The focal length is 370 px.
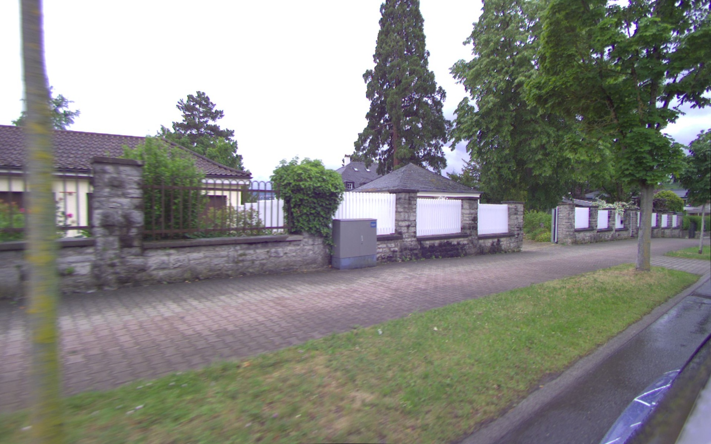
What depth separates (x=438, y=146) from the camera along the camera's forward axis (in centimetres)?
3550

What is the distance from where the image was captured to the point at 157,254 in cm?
610

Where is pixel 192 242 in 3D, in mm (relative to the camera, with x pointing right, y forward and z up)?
(-2768, 6407, -410)

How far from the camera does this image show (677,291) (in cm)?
731

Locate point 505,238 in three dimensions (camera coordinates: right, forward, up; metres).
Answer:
(5.75, 13.64, -0.74)

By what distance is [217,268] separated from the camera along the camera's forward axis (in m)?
6.74

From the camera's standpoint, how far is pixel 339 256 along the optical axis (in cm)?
826

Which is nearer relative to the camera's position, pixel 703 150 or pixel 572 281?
pixel 572 281

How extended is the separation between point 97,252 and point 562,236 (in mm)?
19060

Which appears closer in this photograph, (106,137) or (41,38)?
(41,38)

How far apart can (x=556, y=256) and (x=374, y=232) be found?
7645 millimetres

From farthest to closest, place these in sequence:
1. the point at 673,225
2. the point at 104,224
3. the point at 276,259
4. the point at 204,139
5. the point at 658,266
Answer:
the point at 204,139 > the point at 673,225 > the point at 658,266 > the point at 276,259 > the point at 104,224

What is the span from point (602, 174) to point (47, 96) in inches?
1232

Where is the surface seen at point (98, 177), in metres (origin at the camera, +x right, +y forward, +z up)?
(-3.80, 5.55, 0.59)

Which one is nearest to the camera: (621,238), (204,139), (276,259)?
(276,259)

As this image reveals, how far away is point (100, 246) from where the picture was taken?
5618 mm

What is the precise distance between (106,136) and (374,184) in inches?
576

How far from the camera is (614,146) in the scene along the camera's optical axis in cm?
952

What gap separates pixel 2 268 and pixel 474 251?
11473 millimetres

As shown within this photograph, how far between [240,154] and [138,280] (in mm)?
50706

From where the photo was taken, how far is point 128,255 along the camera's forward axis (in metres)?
5.84

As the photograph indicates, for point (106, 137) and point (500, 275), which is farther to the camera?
point (106, 137)

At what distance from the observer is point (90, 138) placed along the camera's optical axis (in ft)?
51.3
